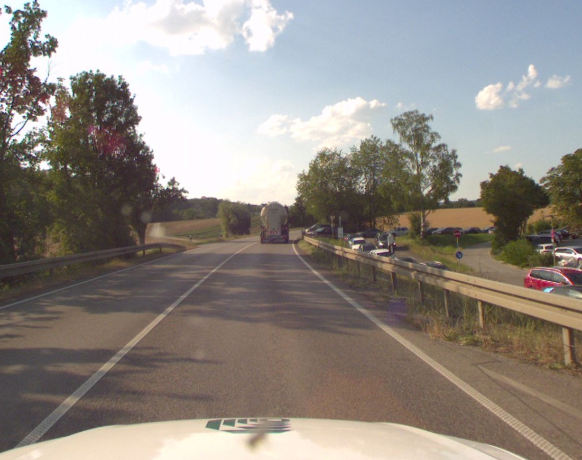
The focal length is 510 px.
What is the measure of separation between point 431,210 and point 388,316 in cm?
5547

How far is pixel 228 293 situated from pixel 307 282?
3.07 meters

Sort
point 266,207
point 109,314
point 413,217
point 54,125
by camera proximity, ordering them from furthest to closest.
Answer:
point 413,217, point 266,207, point 54,125, point 109,314

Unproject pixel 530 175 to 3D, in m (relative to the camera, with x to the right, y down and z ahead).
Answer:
(32.04, -7.26, 73.09)

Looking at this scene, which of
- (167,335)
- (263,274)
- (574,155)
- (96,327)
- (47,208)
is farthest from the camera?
(574,155)

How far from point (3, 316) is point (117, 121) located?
2030 centimetres

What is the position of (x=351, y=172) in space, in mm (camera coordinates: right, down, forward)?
(8807, -8604, 79294)

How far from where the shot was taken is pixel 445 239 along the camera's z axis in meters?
75.8

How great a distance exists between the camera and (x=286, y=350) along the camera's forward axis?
20.8 feet

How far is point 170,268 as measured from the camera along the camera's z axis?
63.9 ft

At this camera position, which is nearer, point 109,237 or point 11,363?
point 11,363

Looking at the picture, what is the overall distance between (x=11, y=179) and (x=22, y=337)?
14.2 m

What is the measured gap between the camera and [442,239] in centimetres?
7578

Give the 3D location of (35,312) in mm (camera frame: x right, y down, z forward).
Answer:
(-4913, 1557, 9384)

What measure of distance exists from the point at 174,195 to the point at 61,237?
3355 centimetres

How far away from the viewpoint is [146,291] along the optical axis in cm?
1242

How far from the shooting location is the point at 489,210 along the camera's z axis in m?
58.7

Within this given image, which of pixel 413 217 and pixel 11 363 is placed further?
pixel 413 217

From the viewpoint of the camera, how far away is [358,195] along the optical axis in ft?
264

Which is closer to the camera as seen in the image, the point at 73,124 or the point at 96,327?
the point at 96,327

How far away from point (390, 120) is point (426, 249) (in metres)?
16.2

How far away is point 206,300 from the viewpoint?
10.8 meters

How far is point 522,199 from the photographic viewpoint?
56318 millimetres
